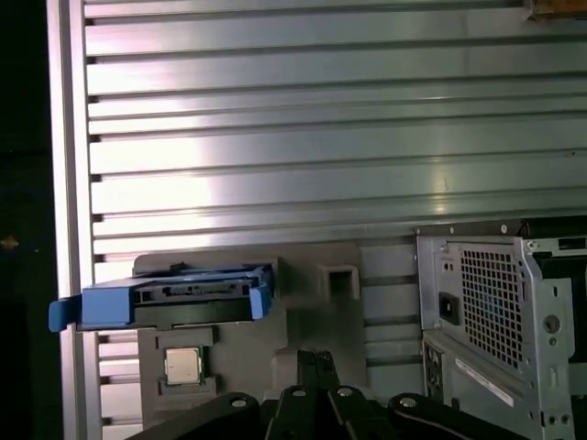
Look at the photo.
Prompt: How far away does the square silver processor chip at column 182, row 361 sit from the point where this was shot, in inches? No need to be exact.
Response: Its depth is about 13 in.

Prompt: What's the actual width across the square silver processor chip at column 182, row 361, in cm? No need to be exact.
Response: I'd estimate 3 cm.

